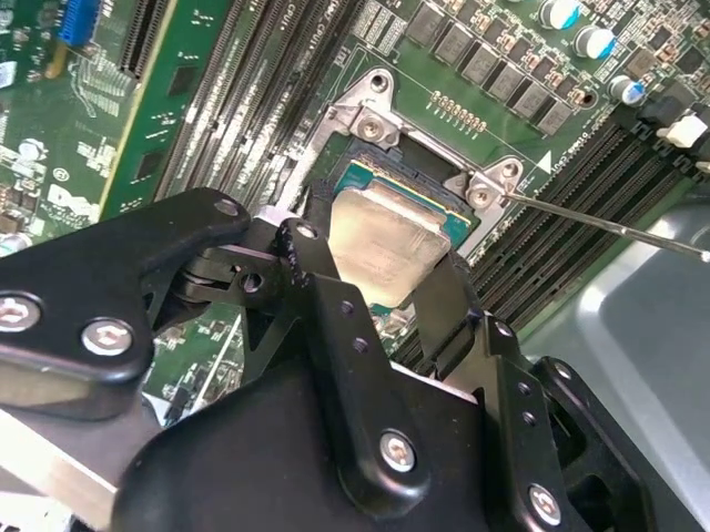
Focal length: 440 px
What's the range from the camera to the thin locking lever at (x=605, y=225)?
1: 21.5 centimeters
2: 11.5 centimeters
3: 40.1 centimeters
2: 11.5 centimeters
Depth reading at the cpu at (x=388, y=237)?
1: 6.7 centimeters
2: 9.8 centimeters
3: 14.4 centimeters
3: 14.4 centimeters
Which of the two, the spot at pixel (x=701, y=132) or the spot at pixel (x=296, y=427), is further from the camera?
1: the spot at pixel (x=296, y=427)
2: the spot at pixel (x=701, y=132)
2: the spot at pixel (x=701, y=132)
Would you say the spot at pixel (x=533, y=328) is behind the spot at pixel (x=393, y=411), depth-wise, from the camera's view?
1: Yes
2: No
1: Yes
Estimate the distance from the camera to the spot at pixel (x=558, y=125).
1: 14.3 centimeters
2: 9.8 centimeters
3: 6.7 centimeters
1: 14.3 centimeters
At what distance from the camera does the spot at pixel (x=577, y=134) appear?
1: 10.5 centimeters
2: 15.1 centimeters
2: 15.1 centimeters
